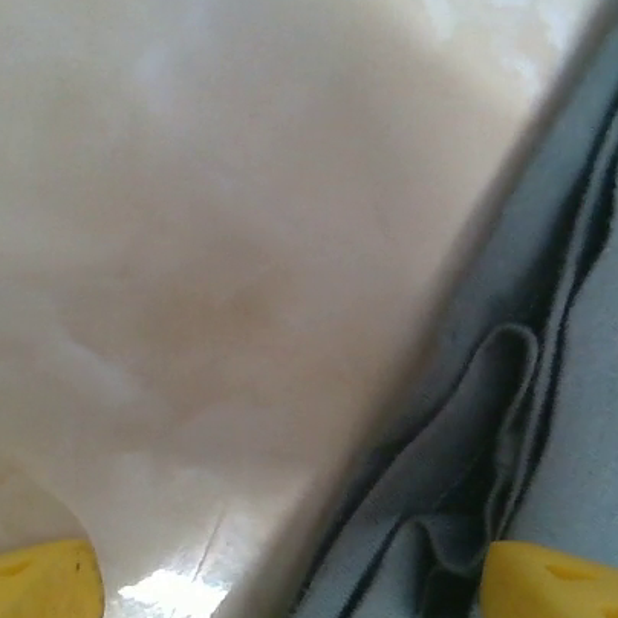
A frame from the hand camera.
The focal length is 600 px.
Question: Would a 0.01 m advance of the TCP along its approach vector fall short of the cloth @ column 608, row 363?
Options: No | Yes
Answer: Yes

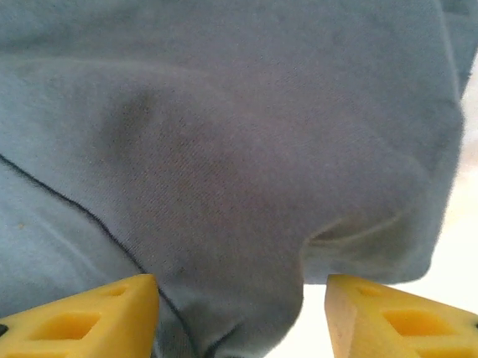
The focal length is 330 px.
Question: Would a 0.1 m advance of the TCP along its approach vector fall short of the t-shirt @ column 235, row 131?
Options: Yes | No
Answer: No

